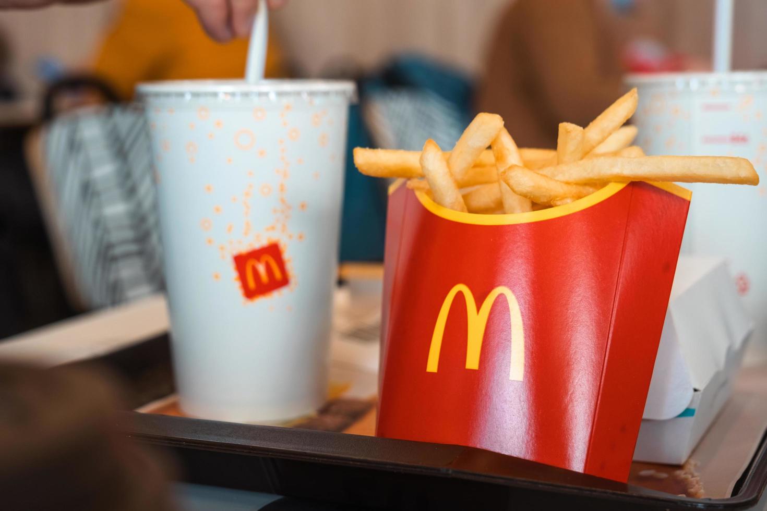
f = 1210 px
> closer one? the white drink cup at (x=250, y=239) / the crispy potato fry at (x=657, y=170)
crispy potato fry
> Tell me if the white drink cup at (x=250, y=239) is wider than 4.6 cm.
Yes
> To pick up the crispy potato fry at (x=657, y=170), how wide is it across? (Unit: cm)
0.8
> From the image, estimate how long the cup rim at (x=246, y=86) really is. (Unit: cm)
9.3
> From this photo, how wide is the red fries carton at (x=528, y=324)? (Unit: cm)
11.4
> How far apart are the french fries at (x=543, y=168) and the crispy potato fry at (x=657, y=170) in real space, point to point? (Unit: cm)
4.9
